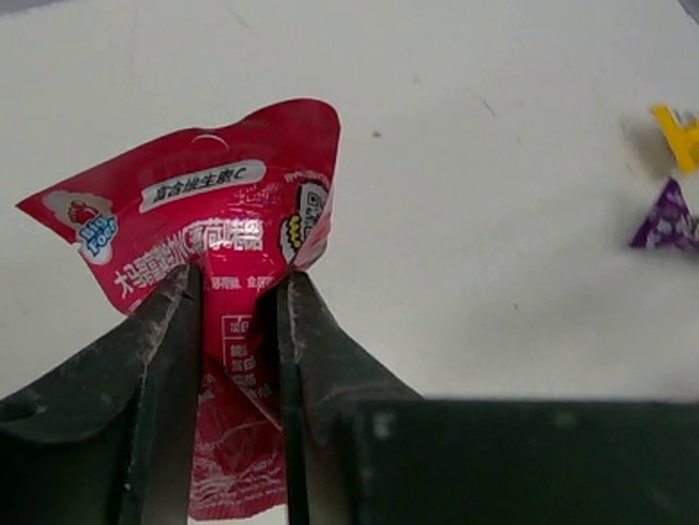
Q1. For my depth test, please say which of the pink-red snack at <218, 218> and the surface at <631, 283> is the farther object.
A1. The surface at <631, 283>

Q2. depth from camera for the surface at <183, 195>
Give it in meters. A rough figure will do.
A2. 0.14m

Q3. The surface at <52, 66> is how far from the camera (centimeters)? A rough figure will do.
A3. 55cm

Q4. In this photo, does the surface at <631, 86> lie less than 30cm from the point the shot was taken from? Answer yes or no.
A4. No

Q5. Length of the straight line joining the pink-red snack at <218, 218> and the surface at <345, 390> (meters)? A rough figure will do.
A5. 0.06m

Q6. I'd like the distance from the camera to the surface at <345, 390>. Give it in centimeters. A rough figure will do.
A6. 9cm

